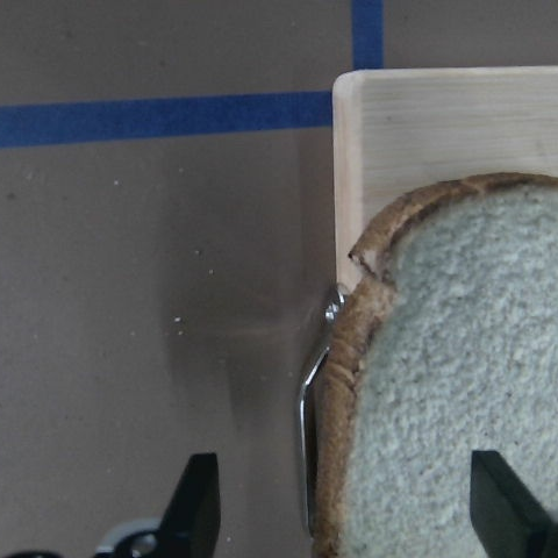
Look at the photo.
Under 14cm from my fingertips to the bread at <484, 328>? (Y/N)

Y

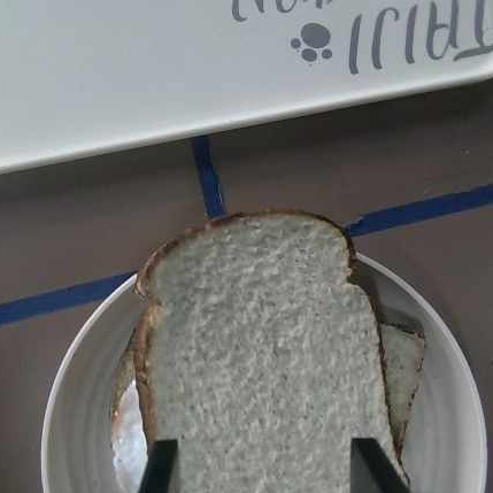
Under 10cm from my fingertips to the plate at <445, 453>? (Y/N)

N

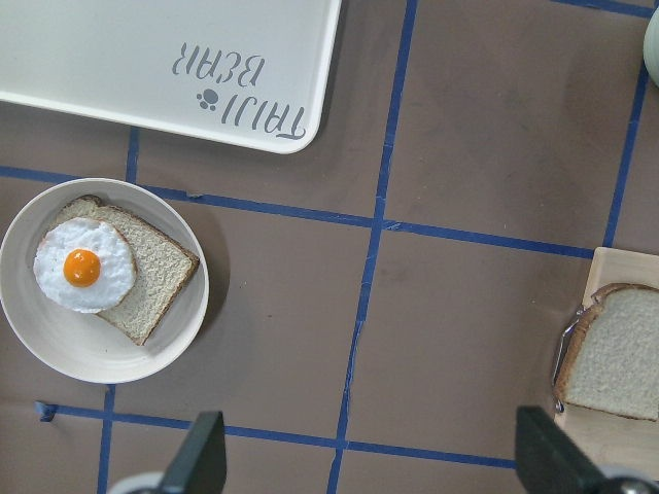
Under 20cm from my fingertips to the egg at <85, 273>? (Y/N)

N

